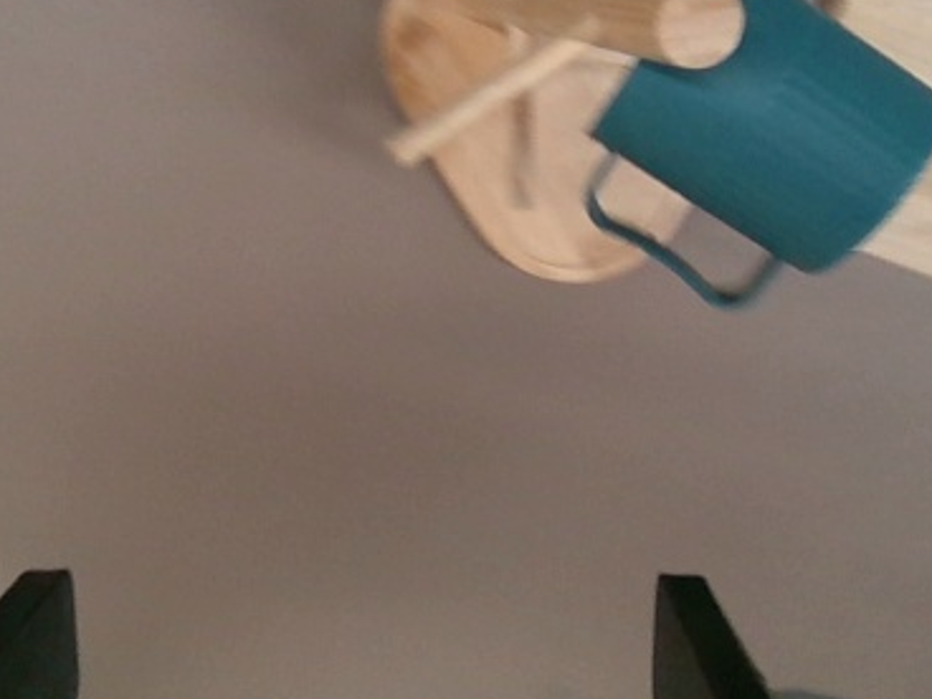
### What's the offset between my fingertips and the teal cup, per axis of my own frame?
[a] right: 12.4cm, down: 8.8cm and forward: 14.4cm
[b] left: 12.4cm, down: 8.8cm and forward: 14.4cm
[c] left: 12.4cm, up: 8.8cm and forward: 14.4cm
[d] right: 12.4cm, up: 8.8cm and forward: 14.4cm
[d] right: 12.4cm, up: 8.8cm and forward: 14.4cm

